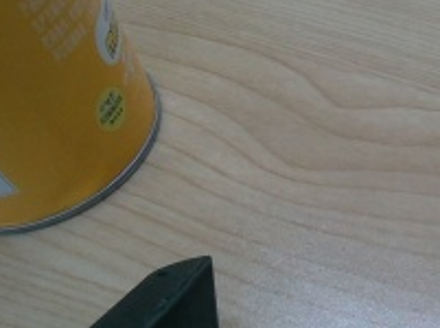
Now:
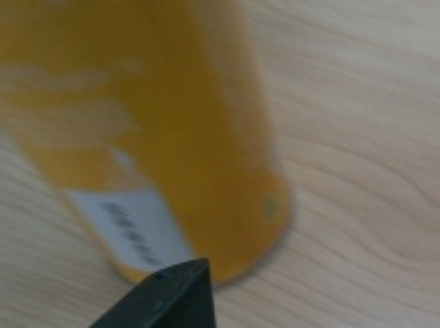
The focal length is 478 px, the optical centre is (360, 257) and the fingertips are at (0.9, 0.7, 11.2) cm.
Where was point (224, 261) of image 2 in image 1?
[62, 185]
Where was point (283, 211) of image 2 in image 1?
[145, 119]
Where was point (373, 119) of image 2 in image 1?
[261, 5]
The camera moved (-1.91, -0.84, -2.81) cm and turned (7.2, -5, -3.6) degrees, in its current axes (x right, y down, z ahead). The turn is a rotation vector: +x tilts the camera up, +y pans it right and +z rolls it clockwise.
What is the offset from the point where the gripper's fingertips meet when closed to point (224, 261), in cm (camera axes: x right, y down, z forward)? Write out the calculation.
Same point in image 1: (62, 185)
Lens distortion: small
Without the rotation = (62, 185) rotated by (-7.2, 5, 3.6) degrees = (123, 231)
Parallax in x = 123 - 224 = -101 px
Pixels from centre = 123 - 360 = -237 px
Depth = (focal length × move right - pixels from centre × move ahead) / parallax = (478 × (-1.91) - (-237) × (-2.81)) / (-101) = (-912.98 - 665.97) / (-101) = -1578.95 / (-101) = 15.6 cm
Right of the camera = (x - centre x) × depth / focal length = (224 - 360) × 15.6 / 478 = -4.4 cm
Down from the camera = (y - centre y) × depth / focal length = (261 - 257) × 15.6 / 478 = 0.1 cm
Offset = (right, down, depth) - fingertips = (-4.4, 0.1, 15.6) - (0.9, 0.7, 11.2) = (-5.3, -0.6, 4.4) cm
If I closed now, would that point be between the fingertips? no
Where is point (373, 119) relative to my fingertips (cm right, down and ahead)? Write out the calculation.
Same point in image 1: (261, 5)
Lens distortion: small
Without the rotation = (261, 5) rotated by (-7.2, 5, 3.6) degrees = (321, 76)
Parallax in x = 321 - 373 = -52 px
Pixels from centre = 321 - 360 = -39 px
Depth = (focal length × move right - pixels from centre × move ahead) / parallax = (478 × (-1.91) - (-39) × (-2.81)) / (-52) = (-912.98 - 109.59) / (-52) = -1022.57 / (-52) = 19.7 cm
Right of the camera = (x - centre x) × depth / focal length = (373 - 360) × 19.7 / 478 = 0.5 cm
Down from the camera = (y - centre y) × depth / focal length = (119 - 257) × 19.7 / 478 = -5.7 cm
Offset = (right, down, depth) - fingertips = (0.5, -5.7, 19.7) - (0.9, 0.7, 11.2) = (-0.4, -6.4, 8.5) cm
If I closed now, would that point be between the fingertips? no
